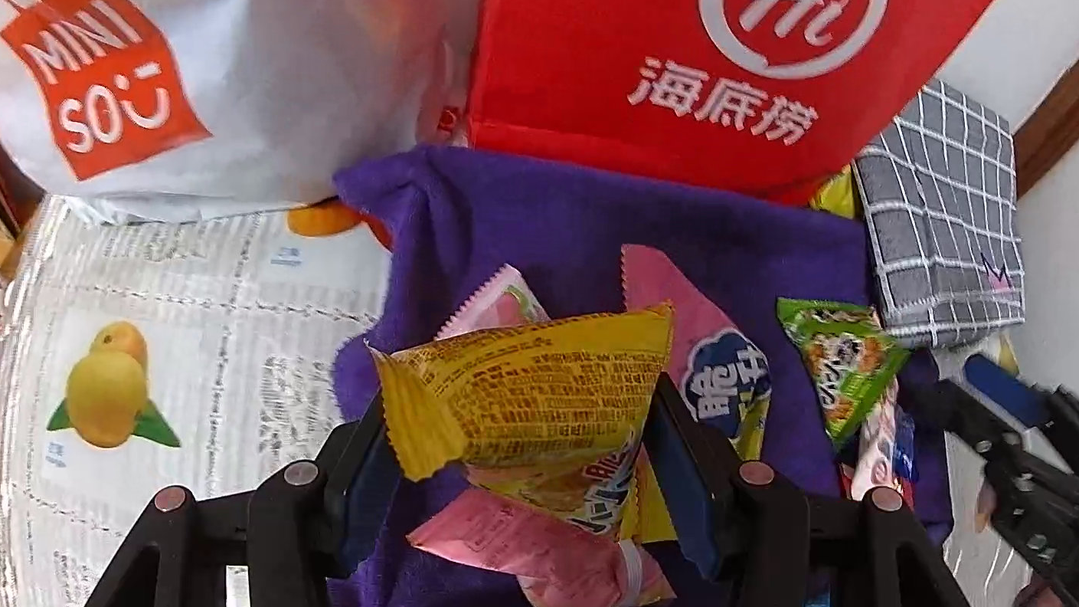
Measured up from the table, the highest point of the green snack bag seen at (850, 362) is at 50 mm.
